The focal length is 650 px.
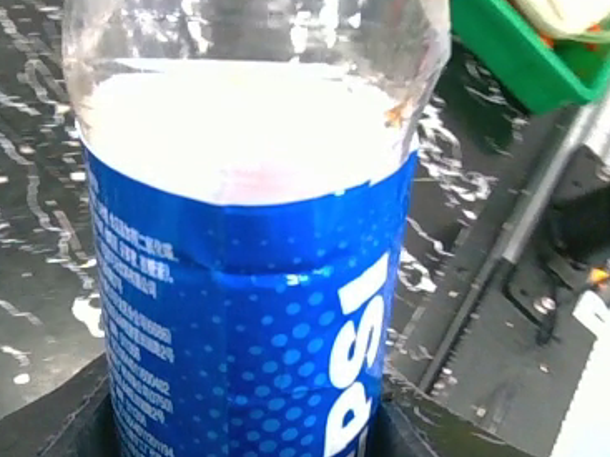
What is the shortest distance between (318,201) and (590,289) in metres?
0.596

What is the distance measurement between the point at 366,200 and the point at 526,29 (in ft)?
1.838

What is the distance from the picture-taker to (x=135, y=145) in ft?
0.246

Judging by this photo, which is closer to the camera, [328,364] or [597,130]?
[328,364]

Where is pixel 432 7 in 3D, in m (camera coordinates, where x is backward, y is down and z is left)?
(-0.083, -0.027, -0.015)

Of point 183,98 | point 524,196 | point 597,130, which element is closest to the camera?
point 183,98

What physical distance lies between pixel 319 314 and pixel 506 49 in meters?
0.580

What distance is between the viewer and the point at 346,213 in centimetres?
7.9

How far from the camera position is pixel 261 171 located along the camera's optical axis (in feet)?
0.242

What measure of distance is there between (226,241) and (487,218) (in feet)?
1.762

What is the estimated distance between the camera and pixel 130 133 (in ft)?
0.247

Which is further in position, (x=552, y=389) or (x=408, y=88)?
(x=552, y=389)

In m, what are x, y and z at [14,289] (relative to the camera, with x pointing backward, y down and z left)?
(-0.380, 0.037, 0.177)

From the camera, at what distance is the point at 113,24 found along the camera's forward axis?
0.076 metres

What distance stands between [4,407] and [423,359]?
1.004 ft

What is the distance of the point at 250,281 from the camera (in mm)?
78

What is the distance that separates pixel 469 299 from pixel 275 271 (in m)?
0.493

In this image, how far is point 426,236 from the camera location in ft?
1.789

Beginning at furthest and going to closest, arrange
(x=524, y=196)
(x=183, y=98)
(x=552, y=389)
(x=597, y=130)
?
(x=597, y=130)
(x=524, y=196)
(x=552, y=389)
(x=183, y=98)

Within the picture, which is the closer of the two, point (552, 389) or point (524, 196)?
point (552, 389)

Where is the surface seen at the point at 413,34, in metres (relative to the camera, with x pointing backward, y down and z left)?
(-0.081, -0.023, -0.013)

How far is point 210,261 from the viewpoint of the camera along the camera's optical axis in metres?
0.077

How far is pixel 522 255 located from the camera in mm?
579
